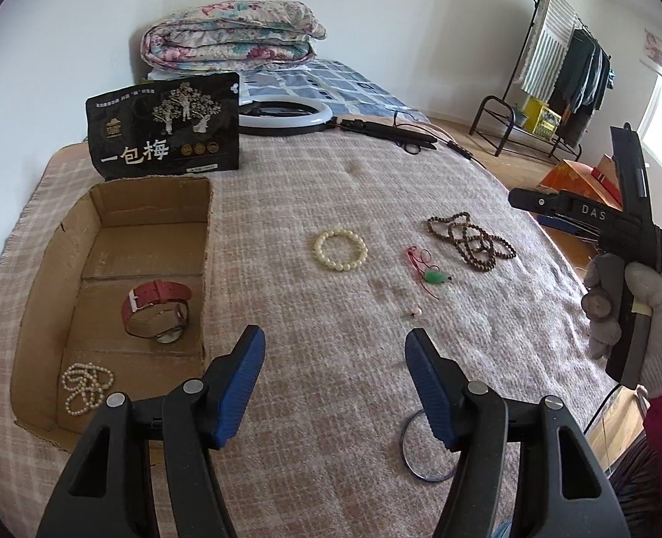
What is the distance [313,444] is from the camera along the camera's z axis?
18.3cm

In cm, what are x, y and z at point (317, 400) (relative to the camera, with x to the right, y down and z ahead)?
(-1.1, 10.5, 20.6)

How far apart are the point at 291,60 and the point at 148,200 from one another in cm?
102.7

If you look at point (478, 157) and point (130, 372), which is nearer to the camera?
point (130, 372)

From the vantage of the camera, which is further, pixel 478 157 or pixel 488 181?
pixel 478 157

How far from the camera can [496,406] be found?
0.205 ft

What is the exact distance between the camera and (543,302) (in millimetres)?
308

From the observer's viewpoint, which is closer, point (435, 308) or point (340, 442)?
point (340, 442)

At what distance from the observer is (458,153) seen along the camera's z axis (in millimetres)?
581

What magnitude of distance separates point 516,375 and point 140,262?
41.9 centimetres

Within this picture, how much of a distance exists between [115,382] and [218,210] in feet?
0.758

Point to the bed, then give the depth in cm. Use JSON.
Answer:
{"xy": [332, 191], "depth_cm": 37.7}

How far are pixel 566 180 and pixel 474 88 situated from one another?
1047 millimetres

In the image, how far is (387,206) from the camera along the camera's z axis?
0.378 metres

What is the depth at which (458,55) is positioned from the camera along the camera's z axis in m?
1.411

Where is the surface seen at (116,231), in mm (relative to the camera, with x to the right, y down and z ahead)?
(-255, -42, 259)

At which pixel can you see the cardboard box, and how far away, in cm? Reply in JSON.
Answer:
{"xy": [150, 255], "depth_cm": 25.2}

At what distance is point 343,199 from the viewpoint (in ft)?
1.213

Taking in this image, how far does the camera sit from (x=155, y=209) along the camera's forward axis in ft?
0.885
